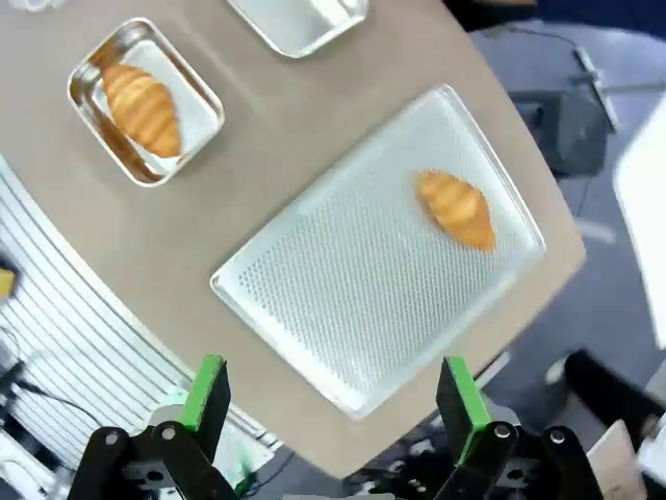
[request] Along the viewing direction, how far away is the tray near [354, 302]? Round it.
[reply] Approx. 50 centimeters
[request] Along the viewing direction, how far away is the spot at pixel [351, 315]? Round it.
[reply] Approx. 51 centimeters
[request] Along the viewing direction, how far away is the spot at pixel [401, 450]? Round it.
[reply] Approx. 168 centimeters
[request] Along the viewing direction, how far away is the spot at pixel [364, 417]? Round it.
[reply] Approx. 55 centimeters
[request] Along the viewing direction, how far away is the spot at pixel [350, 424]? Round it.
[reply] Approx. 55 centimeters
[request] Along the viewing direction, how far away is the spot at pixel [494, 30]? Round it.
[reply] Approx. 133 centimeters
